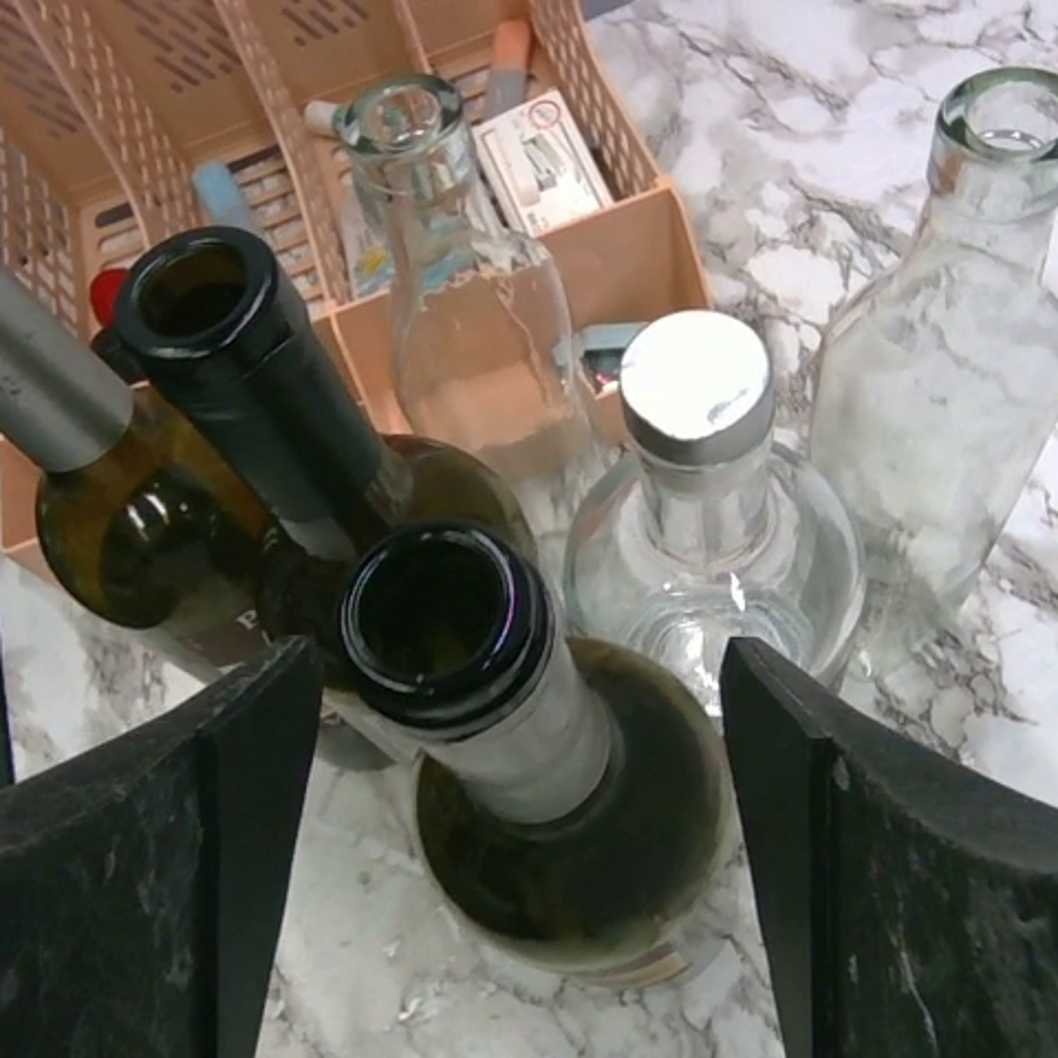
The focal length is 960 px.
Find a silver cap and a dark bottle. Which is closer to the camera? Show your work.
Silver cap: at (699, 373), depth: about 20.1 cm
Dark bottle: at (576, 805), depth: about 17.5 cm
Compare the depths: 17.5 < 20.1
Closer to the camera: dark bottle
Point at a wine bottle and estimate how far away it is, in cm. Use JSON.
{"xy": [212, 320], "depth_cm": 16.0}
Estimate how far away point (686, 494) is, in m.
0.219
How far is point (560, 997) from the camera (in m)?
0.364
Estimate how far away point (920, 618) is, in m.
0.363
